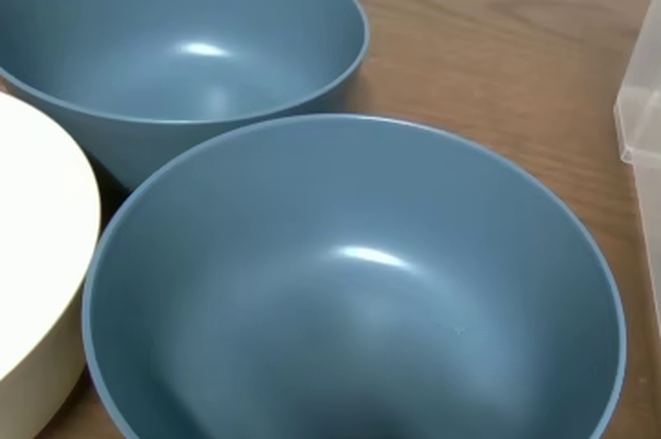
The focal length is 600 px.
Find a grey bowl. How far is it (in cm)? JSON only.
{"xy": [356, 350], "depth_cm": 24.7}
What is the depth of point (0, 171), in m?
0.223
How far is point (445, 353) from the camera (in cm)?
25.1
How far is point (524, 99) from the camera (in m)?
0.388
